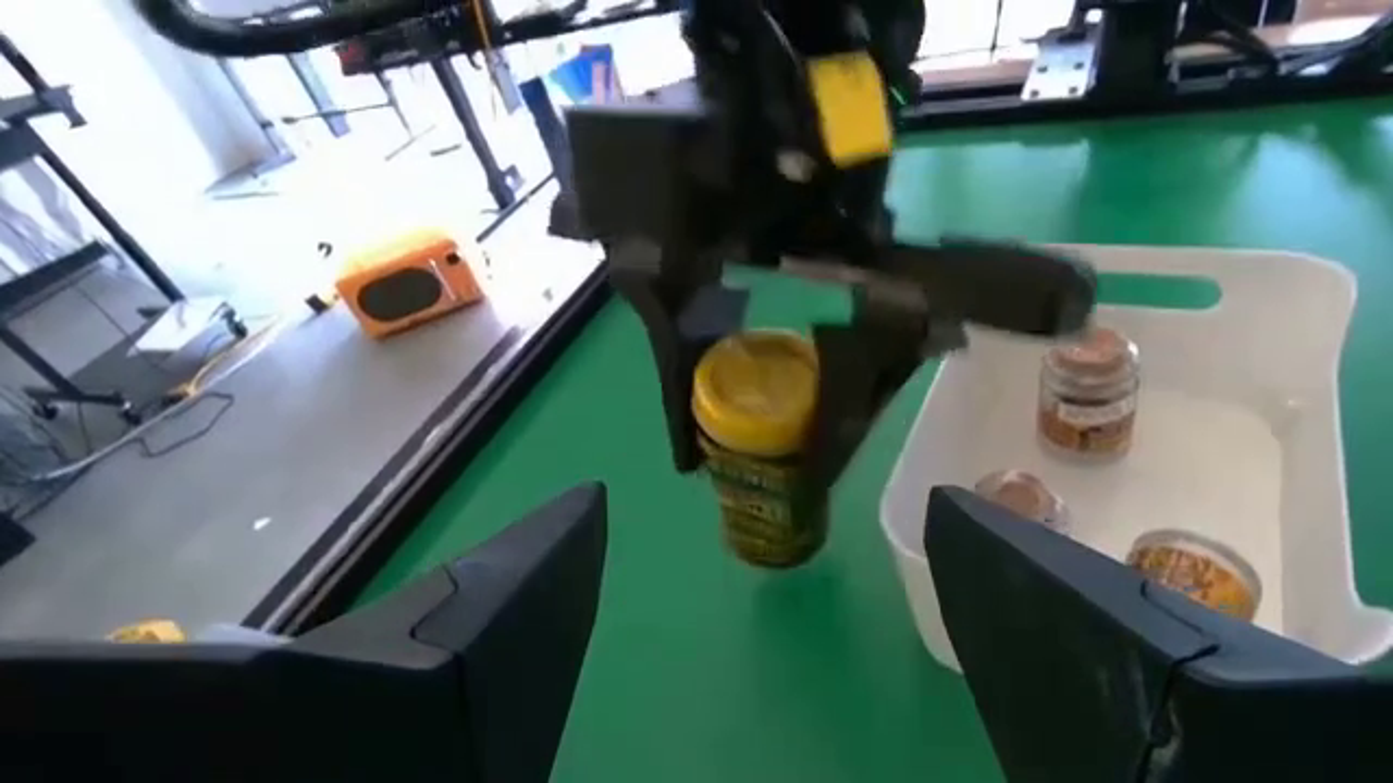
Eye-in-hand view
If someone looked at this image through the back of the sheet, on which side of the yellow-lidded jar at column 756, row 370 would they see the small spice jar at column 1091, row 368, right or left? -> left
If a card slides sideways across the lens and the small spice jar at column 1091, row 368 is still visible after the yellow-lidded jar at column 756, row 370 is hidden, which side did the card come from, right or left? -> left
